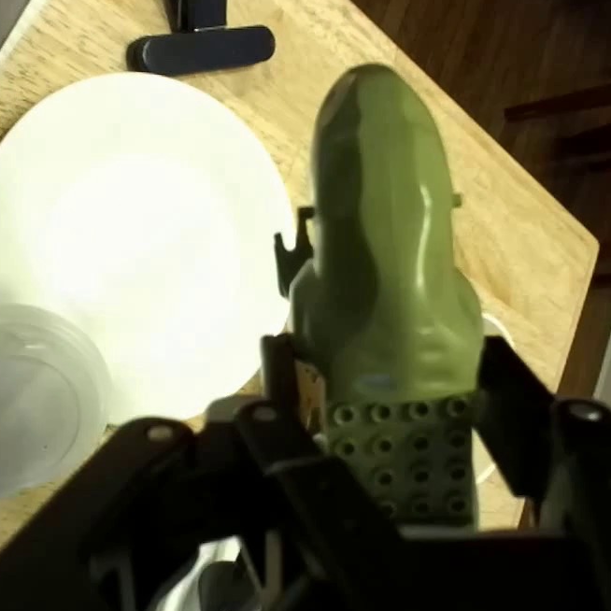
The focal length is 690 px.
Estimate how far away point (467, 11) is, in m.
1.73
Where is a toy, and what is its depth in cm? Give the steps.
Position in the image: (382, 240)
Opposite edges: (290, 321), (471, 286)
Apparent span = √((471 - 290)² + (321 - 286)²) = 184 px
Real span ≈ 4.1 cm
Depth = focal length × real span / apparent span = 690 × 4.1 / 184 = 15.4 cm
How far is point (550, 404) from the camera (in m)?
0.13
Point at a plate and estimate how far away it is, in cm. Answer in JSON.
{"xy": [134, 230], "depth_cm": 34.9}
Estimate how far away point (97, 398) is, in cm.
32.0
